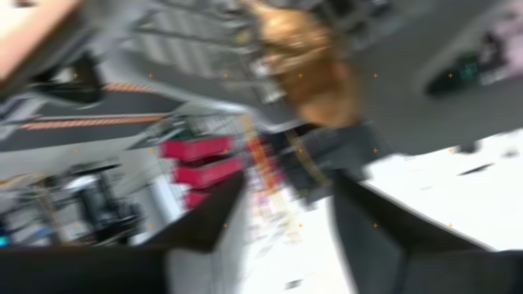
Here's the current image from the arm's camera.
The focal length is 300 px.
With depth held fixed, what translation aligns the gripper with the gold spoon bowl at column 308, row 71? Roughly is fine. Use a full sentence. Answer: You point straight at the gold spoon bowl at column 308, row 71 after moving 1 in to the right and 1 in up.
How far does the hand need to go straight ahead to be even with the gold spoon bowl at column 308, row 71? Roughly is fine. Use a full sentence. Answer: Measured along the approach axis, the fingertips are short of the gold spoon bowl at column 308, row 71 by 2 in.
